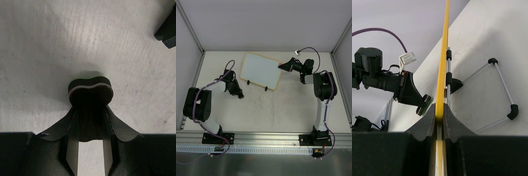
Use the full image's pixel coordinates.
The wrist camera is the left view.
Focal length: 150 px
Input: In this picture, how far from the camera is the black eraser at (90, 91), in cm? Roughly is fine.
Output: 12 cm.
